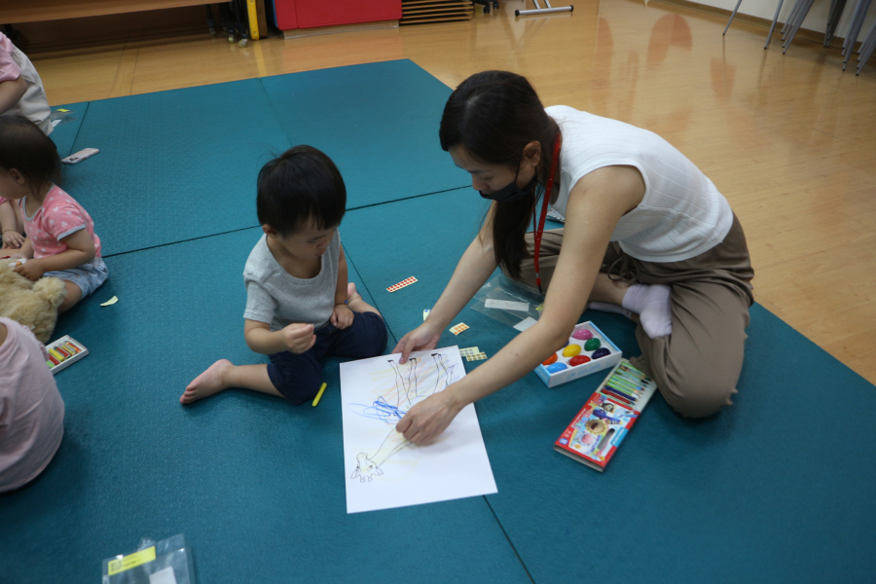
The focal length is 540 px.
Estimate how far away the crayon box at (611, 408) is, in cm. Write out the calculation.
Endpoints: (643, 372), (575, 460)
True span ≈ 25.6 cm
Apparent span = √((643 - 575)² + (460 - 372)²) = 111 px
Depth = focal length × true span / apparent span = 540 × 25.6 / 111 = 124.5 cm
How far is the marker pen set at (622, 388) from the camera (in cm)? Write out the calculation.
Endpoints: (607, 375), (648, 401)
True span ≈ 11.8 cm
Apparent span = √((648 - 607)² + (401 - 375)²) = 49 px
Depth = focal length × true span / apparent span = 540 × 11.8 / 49 = 130.0 cm
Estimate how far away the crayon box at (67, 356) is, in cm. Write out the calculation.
Endpoints: (49, 367), (85, 347)
True span ≈ 11.4 cm
Apparent span = √((85 - 49)² + (367 - 347)²) = 41 px
Depth = focal length × true span / apparent span = 540 × 11.4 / 41 = 150.1 cm
